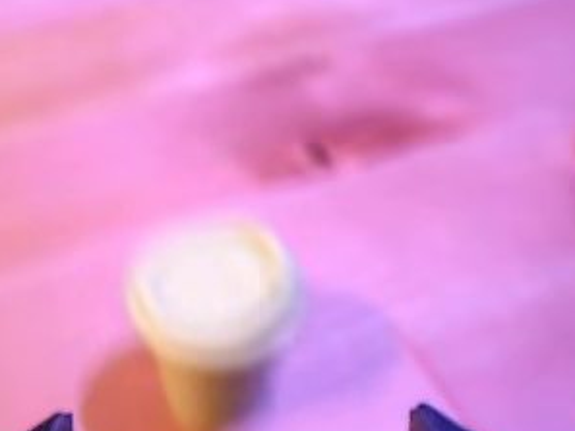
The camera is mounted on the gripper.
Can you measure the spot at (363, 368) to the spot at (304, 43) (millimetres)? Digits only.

116

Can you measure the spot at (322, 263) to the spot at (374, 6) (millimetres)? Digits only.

109

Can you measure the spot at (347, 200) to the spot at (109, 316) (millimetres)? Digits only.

64

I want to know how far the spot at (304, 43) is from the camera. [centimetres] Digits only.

26

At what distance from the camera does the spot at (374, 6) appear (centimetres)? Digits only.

27

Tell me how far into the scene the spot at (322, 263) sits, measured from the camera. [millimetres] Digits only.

195

